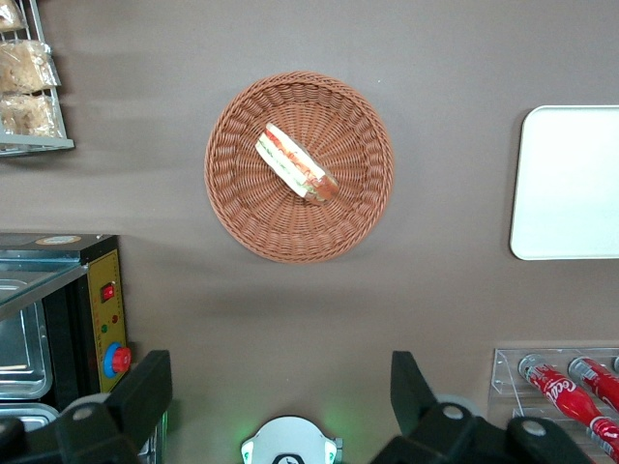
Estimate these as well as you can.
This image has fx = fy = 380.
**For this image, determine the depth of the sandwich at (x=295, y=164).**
530 mm.

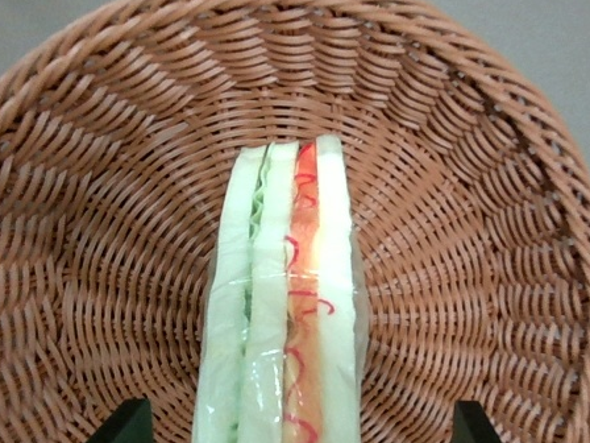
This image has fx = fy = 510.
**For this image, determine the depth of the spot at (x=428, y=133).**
239 mm.

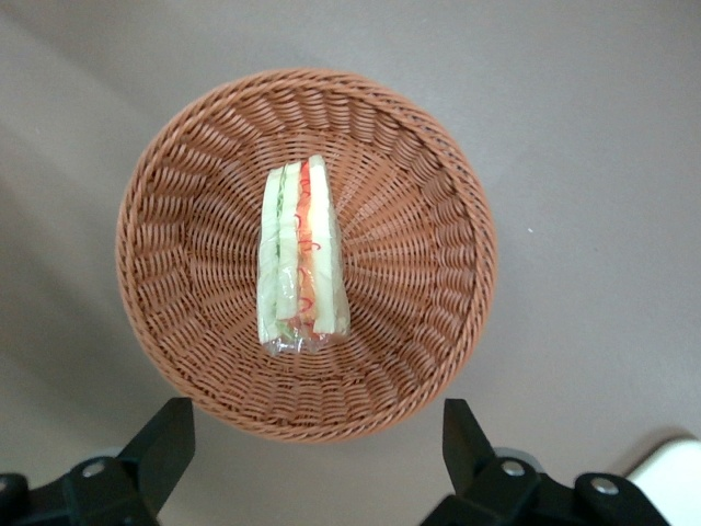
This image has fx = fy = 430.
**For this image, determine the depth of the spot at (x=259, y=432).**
351 mm.

